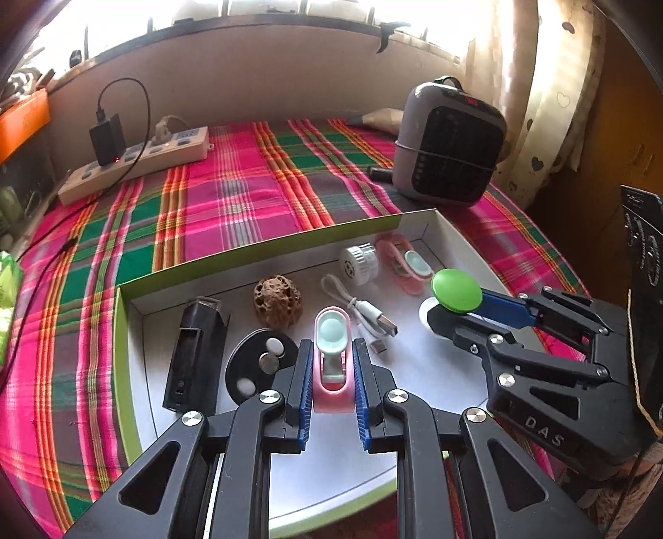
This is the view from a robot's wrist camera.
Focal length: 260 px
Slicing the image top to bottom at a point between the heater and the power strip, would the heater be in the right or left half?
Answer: Right
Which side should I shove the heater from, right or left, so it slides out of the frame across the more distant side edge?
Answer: Right
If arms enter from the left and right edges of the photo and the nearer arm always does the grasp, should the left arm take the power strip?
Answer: Yes
